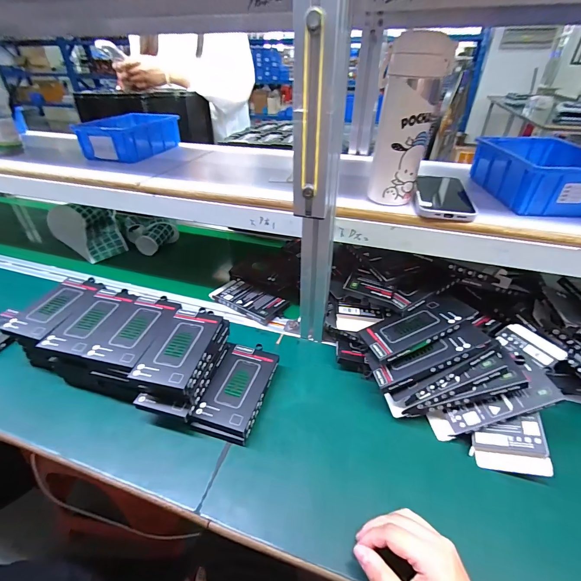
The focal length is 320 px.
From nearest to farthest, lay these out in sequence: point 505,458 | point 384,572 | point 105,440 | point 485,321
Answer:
point 384,572
point 505,458
point 105,440
point 485,321

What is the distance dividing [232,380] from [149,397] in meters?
0.112

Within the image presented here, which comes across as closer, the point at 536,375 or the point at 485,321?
the point at 536,375

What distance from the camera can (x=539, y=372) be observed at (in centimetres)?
40.5

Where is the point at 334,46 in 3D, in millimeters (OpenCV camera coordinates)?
(39, -218, 284)

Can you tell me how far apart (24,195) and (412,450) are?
1444mm

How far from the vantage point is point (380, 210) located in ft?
1.470

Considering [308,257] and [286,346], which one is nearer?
[308,257]

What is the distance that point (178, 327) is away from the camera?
0.466 meters

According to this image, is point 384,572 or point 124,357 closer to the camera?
point 384,572

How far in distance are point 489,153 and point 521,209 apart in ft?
0.433

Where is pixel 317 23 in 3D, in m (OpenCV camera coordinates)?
(0.023, -0.231, 0.275)

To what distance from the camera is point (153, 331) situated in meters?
0.465

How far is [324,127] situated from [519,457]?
1.445 feet

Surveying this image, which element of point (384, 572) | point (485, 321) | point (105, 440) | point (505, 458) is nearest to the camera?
point (384, 572)

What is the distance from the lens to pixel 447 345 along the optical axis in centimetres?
43.0

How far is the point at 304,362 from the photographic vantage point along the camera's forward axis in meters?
0.537

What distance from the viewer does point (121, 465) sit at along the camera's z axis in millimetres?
400

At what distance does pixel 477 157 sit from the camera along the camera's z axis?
53.0cm

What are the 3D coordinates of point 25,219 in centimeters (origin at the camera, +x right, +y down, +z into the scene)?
(-95.7, -25.6, 114.6)

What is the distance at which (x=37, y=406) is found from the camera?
1.505ft

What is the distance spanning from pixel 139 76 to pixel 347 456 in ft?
3.554

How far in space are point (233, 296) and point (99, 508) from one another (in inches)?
24.10
